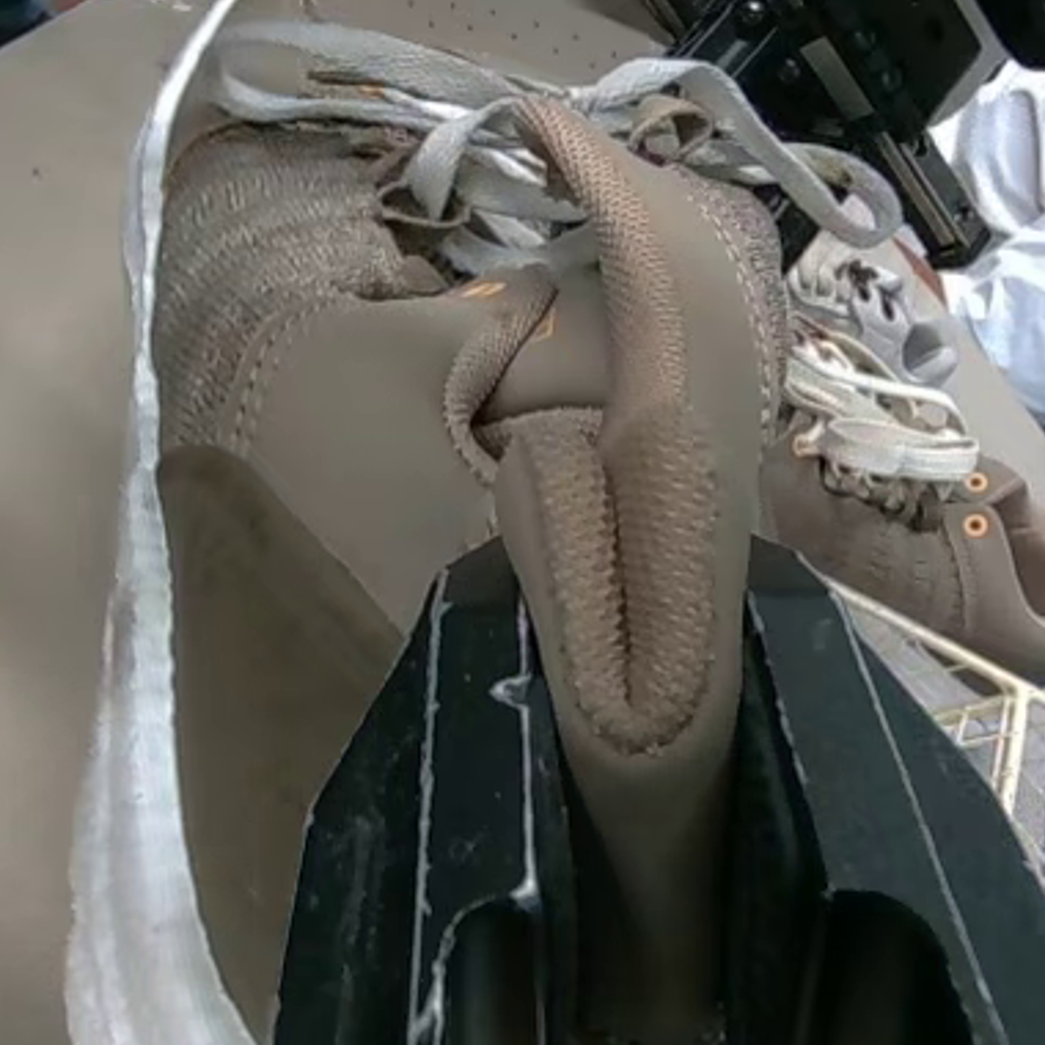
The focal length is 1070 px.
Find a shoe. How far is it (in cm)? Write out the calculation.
Position in the image: (881, 490)
Edges: (889, 605), (981, 455)
Apparent size = √((981 - 889)² + (605 - 455)²) = 176 px
Real size ≈ 6.3 cm
Depth = focal length · real size / apparent size = 1070 · 6.3 / 176 = 38.3 cm
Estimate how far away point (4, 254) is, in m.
0.287
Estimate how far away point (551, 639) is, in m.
0.068
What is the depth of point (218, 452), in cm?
11.4
